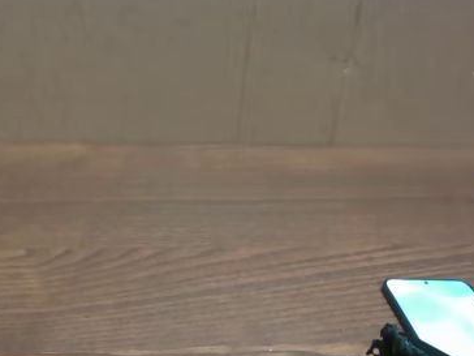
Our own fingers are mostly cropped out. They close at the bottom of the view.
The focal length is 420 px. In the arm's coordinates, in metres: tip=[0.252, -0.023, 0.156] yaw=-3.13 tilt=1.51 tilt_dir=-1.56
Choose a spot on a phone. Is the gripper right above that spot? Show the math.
Phone: at (444, 314)
Spot straight below the gripper: below the image
Offset right in the image ≈ 0.216 m
Offset up in the image ≈ 0.177 m
Image right, in the arm's axes = (cos(yaw), sin(yaw)) = (cos(-3.13), sin(-3.13)) = (-1.000, -0.012)
Image up, in the arm's axes = (-sin(yaw), cos(yaw)) = (0.012, -1.000)
Move = offset right × image right + offset up × image up = 0.216 × (-1.000, -0.012) + 0.177 × (0.012, -1.000) = (-0.214, -0.180) m
Target = tip + move = (0.252, -0.023) + (-0.214, -0.180) = (0.038, -0.203) m
Length of the move = √((-0.214)² + (-0.180)²) = 0.280 m
Lined up (within 0.02 m)? 0.280 ≥ 0.02, so no
